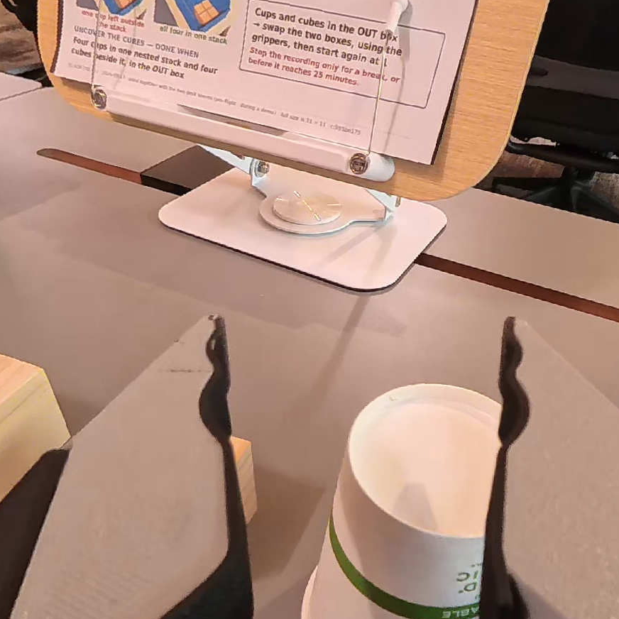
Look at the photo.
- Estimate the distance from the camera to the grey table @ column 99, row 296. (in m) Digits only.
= 0.431
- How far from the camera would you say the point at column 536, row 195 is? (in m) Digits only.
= 2.025
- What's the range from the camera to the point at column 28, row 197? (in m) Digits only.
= 0.555
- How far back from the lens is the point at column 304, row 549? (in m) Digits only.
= 0.261
